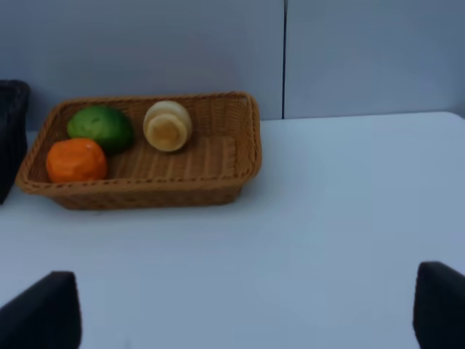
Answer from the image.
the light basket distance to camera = 51.7 centimeters
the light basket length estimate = 30.2 centimeters
